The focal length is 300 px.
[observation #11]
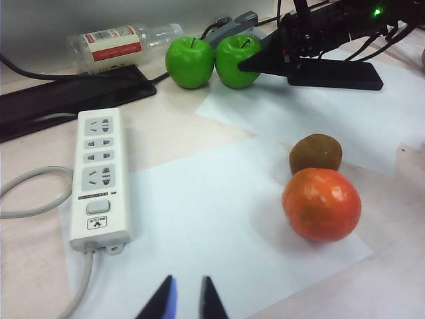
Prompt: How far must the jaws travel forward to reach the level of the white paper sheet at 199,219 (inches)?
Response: 8.0

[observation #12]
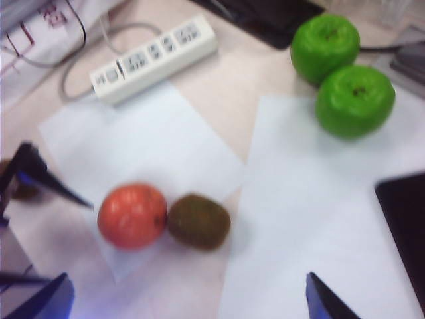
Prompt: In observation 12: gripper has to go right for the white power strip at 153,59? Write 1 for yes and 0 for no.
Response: 0

